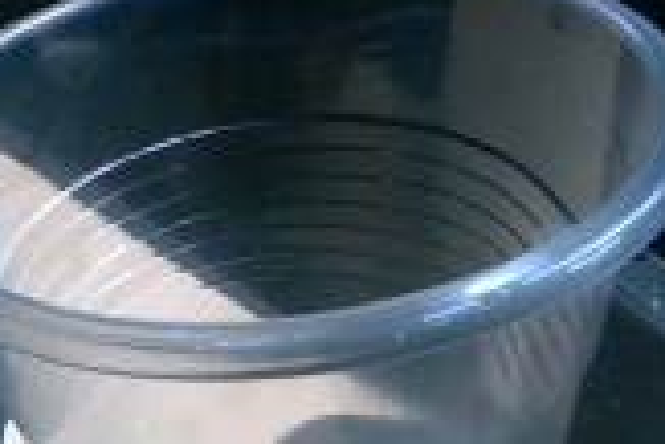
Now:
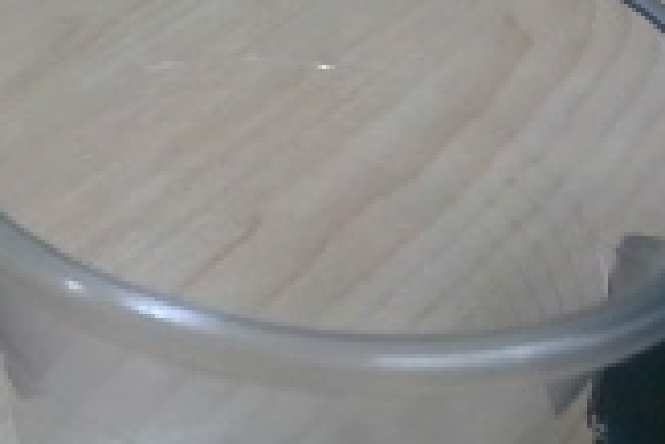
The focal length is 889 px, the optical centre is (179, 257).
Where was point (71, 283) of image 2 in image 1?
moved
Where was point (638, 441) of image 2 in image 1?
on the gripper
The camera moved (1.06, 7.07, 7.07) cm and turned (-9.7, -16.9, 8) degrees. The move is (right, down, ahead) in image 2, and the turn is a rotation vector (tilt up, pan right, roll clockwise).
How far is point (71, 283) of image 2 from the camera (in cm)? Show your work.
Same point in image 1: it moved, so can't triangulate
Depth by eye ≈ 5.4 cm
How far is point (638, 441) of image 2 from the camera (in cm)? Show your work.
Same point in image 1: it moves with the camera, so can't triangulate
Depth by eye ≈ 9.0 cm
